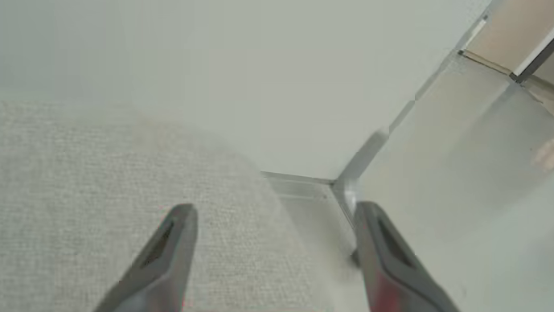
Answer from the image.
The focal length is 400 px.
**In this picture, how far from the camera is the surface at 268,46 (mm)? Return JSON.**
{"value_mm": 603}

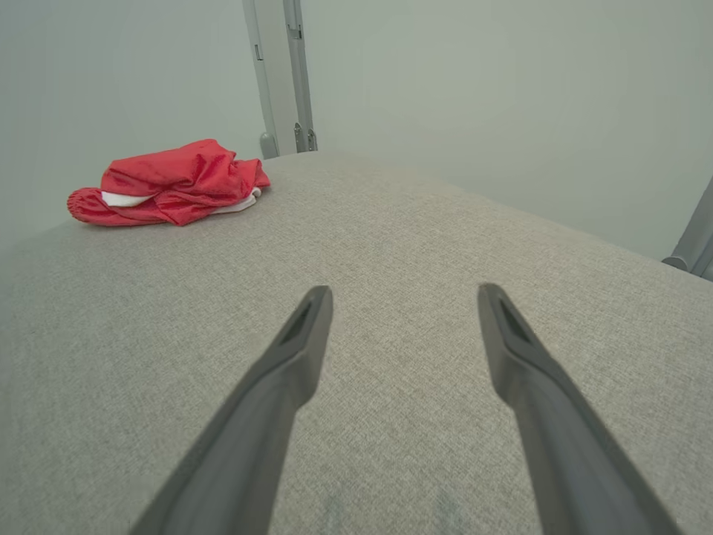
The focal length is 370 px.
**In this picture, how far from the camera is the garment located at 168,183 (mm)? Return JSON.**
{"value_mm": 369}

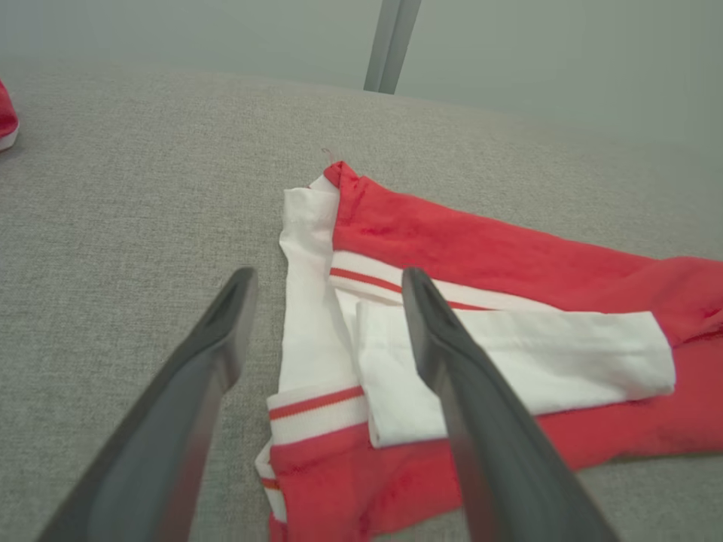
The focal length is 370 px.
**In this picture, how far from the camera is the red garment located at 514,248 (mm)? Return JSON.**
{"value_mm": 214}

